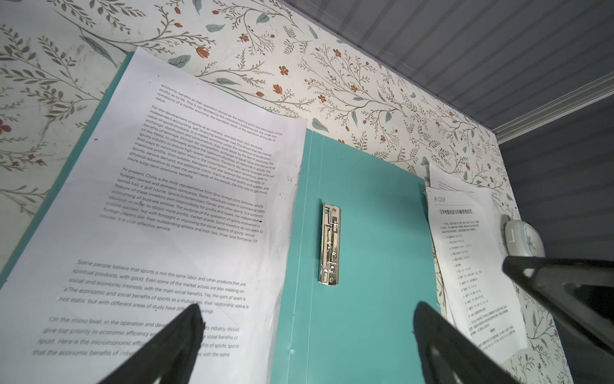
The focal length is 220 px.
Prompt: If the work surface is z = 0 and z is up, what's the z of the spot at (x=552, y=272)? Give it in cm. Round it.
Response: It's 18 cm up.

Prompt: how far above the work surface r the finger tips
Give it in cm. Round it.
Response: I'd estimate 15 cm.

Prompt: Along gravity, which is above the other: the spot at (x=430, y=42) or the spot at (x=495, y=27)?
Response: It's the spot at (x=495, y=27).

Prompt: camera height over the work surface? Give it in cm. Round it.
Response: The camera is at 25 cm.

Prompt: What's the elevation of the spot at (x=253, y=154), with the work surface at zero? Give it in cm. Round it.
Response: Its height is 0 cm.

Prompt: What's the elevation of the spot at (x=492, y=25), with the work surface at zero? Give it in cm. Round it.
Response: Its height is 15 cm.

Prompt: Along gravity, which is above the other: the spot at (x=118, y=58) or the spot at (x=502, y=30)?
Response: It's the spot at (x=502, y=30).

